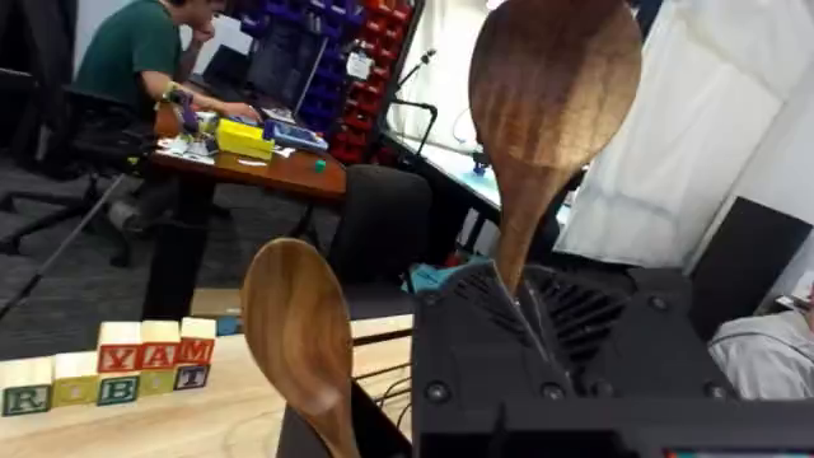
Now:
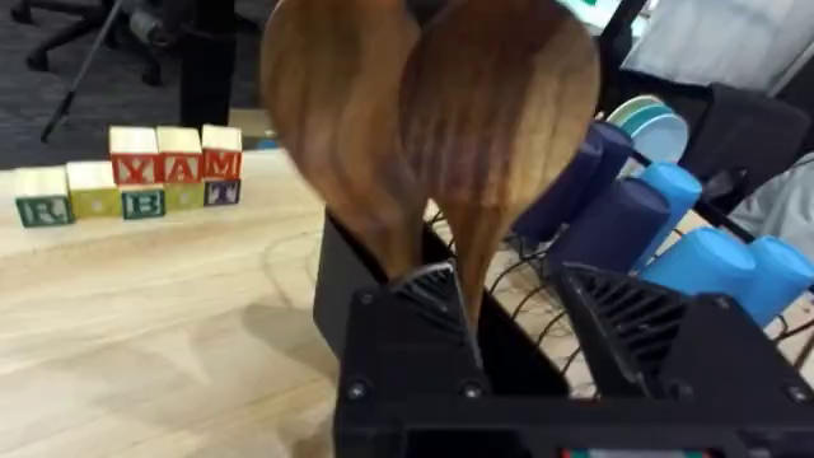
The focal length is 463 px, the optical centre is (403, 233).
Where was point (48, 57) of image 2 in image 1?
[21, 242]
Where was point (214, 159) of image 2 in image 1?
[189, 347]
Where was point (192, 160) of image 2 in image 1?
[170, 349]
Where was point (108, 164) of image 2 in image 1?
[94, 354]
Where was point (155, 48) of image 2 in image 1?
[129, 234]
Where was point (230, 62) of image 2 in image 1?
[202, 248]
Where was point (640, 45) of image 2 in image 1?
[567, 231]
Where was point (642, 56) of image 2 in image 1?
[571, 241]
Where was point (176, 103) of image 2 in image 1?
[142, 285]
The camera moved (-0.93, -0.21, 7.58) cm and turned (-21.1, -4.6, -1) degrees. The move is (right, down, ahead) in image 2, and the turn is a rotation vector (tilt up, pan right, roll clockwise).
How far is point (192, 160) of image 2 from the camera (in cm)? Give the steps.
Match in image 1: (170, 349)
Lens distortion: small
Corrected for the turn = (170, 349) rotated by (21.1, 4.6, 1) degrees = (219, 171)
Shift in x = 219 − 192 = 27 px
Pixels from centre = 219 − 403 = -184 px
Depth = (focal length × move right − pixels from centre × move ahead) / shift = (463 × (-0.93) − (-184) × 7.58) / 27 = (-430.59 − (-1394.72)) / 27 = 964.13 / 27 = 35.7 cm
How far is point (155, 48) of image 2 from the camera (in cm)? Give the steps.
Match in image 1: (129, 234)
Lens distortion: small
Corrected for the turn = (129, 234) rotated by (21.1, 4.6, 1) degrees = (162, 55)
Shift in x = 162 − 155 = 7 px, too small to triangulate
Estimated depth ≈ 207.6 cm
